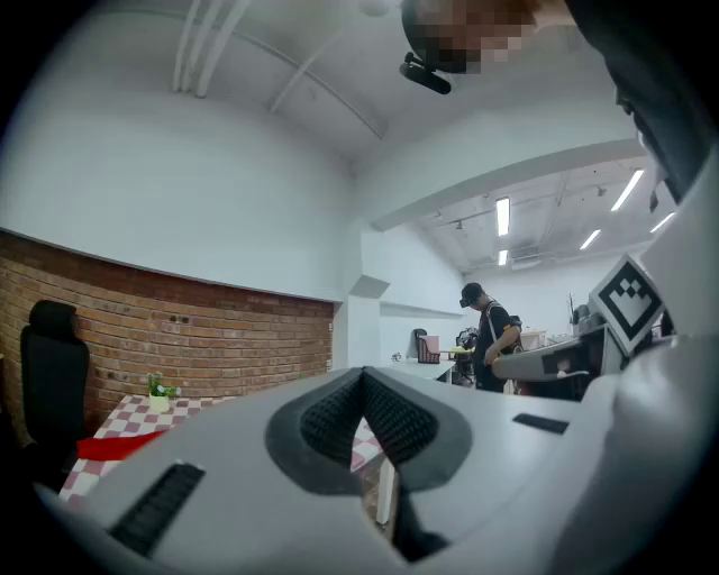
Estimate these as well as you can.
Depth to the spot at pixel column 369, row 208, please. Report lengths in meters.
Estimated at 1.52 meters.
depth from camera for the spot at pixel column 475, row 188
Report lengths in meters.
Estimated at 0.98 meters.
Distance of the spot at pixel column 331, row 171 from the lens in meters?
1.54 meters from the camera.
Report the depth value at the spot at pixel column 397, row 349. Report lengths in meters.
Close to 2.13 meters.
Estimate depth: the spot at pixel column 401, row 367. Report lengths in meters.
That's 1.70 meters.
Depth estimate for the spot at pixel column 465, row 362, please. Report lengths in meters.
Around 2.86 meters.
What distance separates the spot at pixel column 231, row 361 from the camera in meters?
Looks like 0.83 meters.
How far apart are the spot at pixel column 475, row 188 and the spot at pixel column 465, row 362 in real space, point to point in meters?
About 3.15 meters apart.
